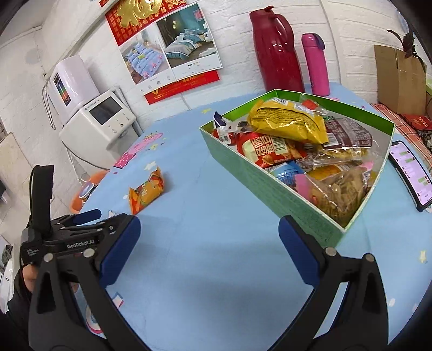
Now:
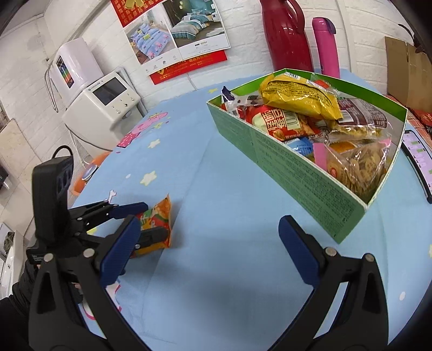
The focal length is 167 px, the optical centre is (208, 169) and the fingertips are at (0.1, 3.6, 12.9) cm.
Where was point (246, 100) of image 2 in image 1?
[237, 126]
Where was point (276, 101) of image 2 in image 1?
[264, 128]
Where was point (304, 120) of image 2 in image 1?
[292, 144]
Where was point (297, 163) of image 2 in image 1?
[281, 191]
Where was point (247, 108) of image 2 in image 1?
[237, 134]
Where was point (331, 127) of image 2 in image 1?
[317, 150]
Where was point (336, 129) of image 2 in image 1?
[321, 153]
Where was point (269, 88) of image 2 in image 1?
[257, 116]
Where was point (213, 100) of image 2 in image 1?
[205, 125]
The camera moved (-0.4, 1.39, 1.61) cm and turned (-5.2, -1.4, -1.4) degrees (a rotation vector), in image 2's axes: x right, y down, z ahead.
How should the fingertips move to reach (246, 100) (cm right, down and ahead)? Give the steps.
In image 1: (237, 126)
Lens distortion: too large to triangulate
Estimated depth ≈ 22.4 cm
Right of the camera ≈ 5.6 cm
Down from the camera ≈ -10.2 cm
From the fingertips = (right, down, depth) - fingertips = (5.6, -10.2, 22.4) - (0.1, 3.6, 12.9) = (5.5, -13.8, 9.5) cm
Would closing now pinch that exact spot? no
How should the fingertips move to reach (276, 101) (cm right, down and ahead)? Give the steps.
In image 1: (264, 128)
Lens distortion: too large to triangulate
Estimated depth ≈ 17.4 cm
Right of the camera ≈ 8.0 cm
Down from the camera ≈ -8.2 cm
From the fingertips = (right, down, depth) - fingertips = (8.0, -8.2, 17.4) - (0.1, 3.6, 12.9) = (7.9, -11.8, 4.5) cm
Would closing now pinch that exact spot? no
